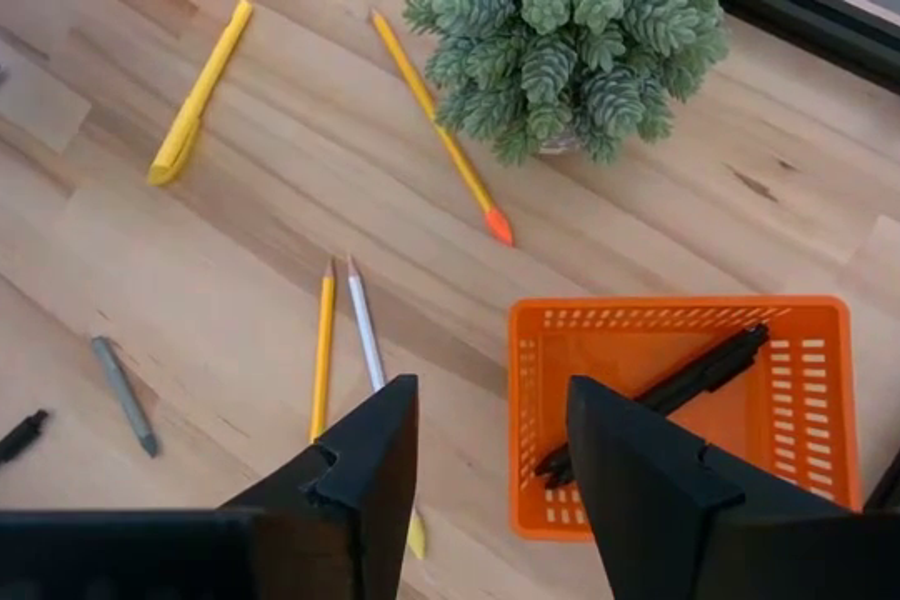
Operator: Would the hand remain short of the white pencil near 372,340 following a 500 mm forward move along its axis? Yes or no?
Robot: no
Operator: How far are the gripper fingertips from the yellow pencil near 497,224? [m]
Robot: approximately 0.221 m
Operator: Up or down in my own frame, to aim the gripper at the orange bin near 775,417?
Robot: down
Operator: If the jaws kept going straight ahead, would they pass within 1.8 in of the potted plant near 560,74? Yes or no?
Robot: no
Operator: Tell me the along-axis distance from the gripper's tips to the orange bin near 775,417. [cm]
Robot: approximately 15.3 cm
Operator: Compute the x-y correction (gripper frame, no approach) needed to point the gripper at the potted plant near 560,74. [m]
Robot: right: 0.034 m, then up: 0.066 m
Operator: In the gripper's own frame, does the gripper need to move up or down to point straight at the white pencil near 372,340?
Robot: down
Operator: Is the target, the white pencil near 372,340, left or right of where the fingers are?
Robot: left
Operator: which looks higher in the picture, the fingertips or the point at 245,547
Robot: the fingertips
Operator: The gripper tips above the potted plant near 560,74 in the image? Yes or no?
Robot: no
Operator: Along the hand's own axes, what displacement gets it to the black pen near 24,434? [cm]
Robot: left: 29.1 cm, then down: 15.0 cm, then forward: 20.5 cm
